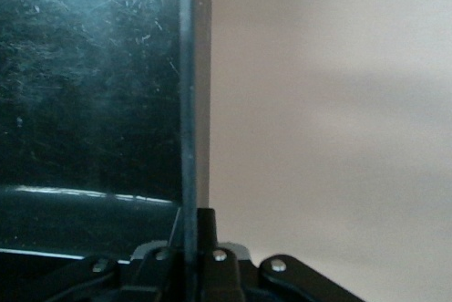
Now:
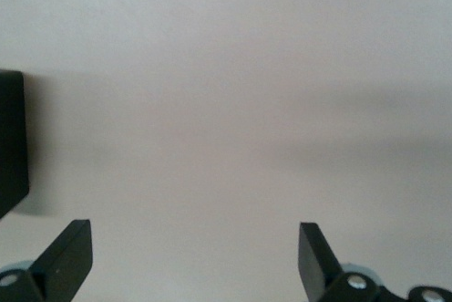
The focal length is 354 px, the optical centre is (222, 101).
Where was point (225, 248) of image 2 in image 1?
out of view
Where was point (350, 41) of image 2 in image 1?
[264, 100]
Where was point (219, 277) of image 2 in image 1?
out of view
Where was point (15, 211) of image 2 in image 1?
out of view
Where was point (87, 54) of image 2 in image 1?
out of view
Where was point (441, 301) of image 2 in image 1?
on the gripper
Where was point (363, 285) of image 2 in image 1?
on the gripper
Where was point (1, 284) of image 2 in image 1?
on the gripper
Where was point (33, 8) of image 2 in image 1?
out of view
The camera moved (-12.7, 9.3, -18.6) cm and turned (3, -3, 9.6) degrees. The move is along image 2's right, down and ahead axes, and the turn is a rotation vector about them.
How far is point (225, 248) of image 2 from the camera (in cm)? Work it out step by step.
In image 1: out of view, so can't triangulate
Depth ~ 58.9 cm
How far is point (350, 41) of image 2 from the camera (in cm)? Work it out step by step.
In image 1: (264, 100)
Lens distortion: small
With the camera's turn undone = (264, 100) rotated by (-3, 3, -9.6) degrees = (284, 110)
Parallax in y = 110 - 41 = 69 px
Pixels from centre = 110 - 101 = 9 px
Depth = (focal length * move down - pixels from centre * move ahead) / parallax = (354 * 9.3 - 9 * (-18.6)) / 69 = (3292.2 - (-167.4)) / 69 = 3459.6 / 69 = 50.1 cm
